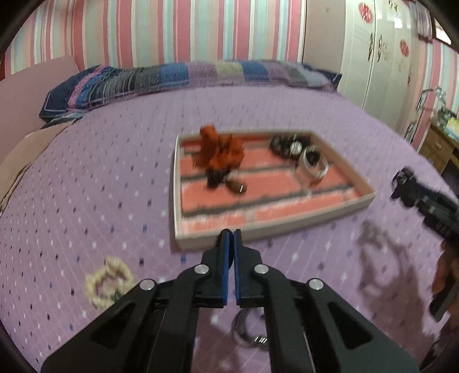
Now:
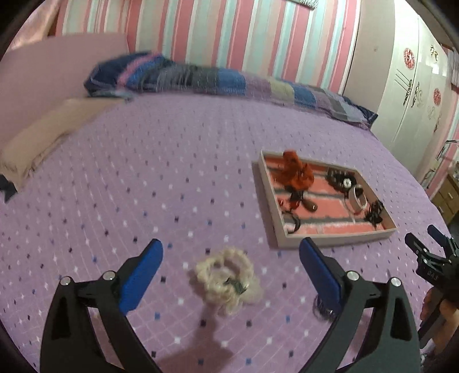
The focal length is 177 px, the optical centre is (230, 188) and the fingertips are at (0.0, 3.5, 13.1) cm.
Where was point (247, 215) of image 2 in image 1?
[152, 215]
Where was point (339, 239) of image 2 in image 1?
[279, 226]
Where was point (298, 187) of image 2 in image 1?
[217, 167]
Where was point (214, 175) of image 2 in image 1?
[129, 176]
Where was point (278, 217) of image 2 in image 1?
[174, 213]
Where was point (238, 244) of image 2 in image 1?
[135, 251]
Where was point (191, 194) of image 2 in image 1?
[102, 203]
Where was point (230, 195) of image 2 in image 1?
[139, 195]
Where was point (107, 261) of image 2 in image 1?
[41, 279]
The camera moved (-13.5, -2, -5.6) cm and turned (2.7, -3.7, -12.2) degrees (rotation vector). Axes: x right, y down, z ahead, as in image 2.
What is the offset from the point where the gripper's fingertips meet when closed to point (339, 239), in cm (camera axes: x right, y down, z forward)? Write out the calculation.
In image 1: (279, 226)
Lens distortion: too large to triangulate
Depth by eye ≈ 25.0 cm
Right of the camera ≈ 18.6 cm
Down from the camera ≈ 8.6 cm
Offset = (right, down, depth) - fingertips = (18.6, 8.6, 25.0) - (0.0, 3.5, 13.1) = (18.6, 5.1, 11.9) cm
Between the fingers? no
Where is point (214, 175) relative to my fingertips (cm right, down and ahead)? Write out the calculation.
In image 1: (129, 176)
Lens distortion: too large to triangulate
Depth by eye ≈ 37.2 cm
Right of the camera = (x - centre x) × depth / focal length = (214 - 230) × 37.2 / 177 = -3.4 cm
Down from the camera = (y - centre y) × depth / focal length = (175 - 188) × 37.2 / 177 = -2.7 cm
Offset = (right, down, depth) - fingertips = (-3.4, -2.7, 37.2) - (0.0, 3.5, 13.1) = (-3.4, -6.2, 24.1) cm
Between the fingers? no
